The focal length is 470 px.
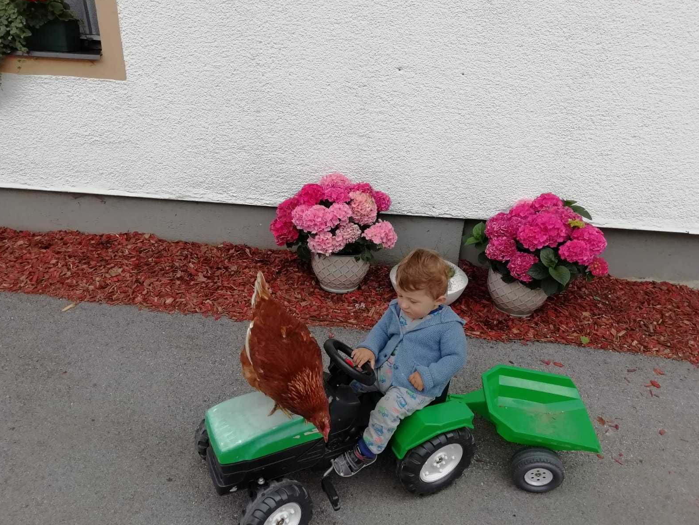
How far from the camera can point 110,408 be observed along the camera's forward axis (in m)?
2.64

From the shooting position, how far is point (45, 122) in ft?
12.6

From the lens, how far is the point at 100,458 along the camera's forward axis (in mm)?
2354

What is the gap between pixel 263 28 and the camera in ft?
11.3

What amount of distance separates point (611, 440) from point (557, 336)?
3.08 feet

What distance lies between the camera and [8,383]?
9.03 ft

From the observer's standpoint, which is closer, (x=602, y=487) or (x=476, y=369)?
(x=602, y=487)

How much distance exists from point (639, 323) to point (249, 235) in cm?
330

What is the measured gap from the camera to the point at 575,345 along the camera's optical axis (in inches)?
136

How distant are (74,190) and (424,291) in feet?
11.4

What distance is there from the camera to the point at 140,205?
4139mm

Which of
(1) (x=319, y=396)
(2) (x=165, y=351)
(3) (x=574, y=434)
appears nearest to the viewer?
(1) (x=319, y=396)

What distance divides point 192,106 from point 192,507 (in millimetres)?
2871

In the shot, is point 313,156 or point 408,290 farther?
point 313,156

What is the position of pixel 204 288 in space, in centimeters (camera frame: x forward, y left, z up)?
(373, 115, -21)

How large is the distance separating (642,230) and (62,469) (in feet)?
14.6

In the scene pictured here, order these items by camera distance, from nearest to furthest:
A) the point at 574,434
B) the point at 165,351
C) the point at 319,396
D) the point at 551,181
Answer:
the point at 319,396
the point at 574,434
the point at 165,351
the point at 551,181

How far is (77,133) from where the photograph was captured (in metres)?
3.87

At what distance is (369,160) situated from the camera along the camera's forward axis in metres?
3.80

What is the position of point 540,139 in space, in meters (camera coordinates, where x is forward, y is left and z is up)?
(3.67, -1.49, 0.96)

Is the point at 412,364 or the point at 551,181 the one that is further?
the point at 551,181

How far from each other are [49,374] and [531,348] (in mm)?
3187

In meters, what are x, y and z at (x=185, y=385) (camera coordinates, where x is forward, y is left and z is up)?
(2.84, 1.00, -0.74)
